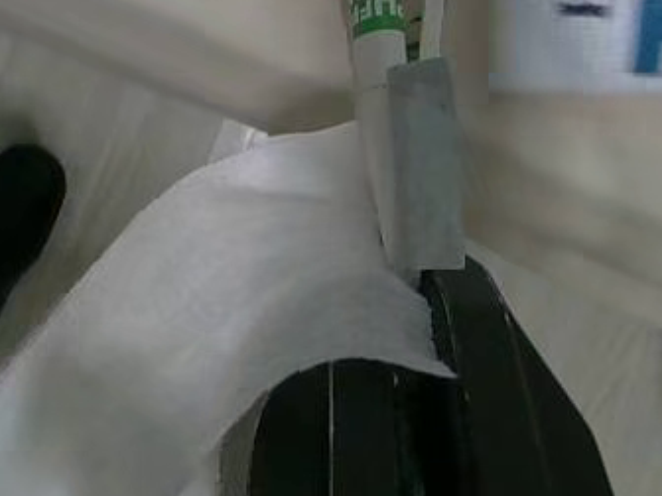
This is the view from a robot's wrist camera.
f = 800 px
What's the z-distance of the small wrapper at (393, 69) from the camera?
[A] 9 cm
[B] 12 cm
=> [A]
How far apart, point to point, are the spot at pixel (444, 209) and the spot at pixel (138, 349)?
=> 4 cm
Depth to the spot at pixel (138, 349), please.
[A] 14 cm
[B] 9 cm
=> [B]
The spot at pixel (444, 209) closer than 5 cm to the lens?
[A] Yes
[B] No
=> [B]
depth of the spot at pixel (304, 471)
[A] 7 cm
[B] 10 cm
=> [A]
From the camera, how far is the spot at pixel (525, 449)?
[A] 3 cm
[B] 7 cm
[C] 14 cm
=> [B]
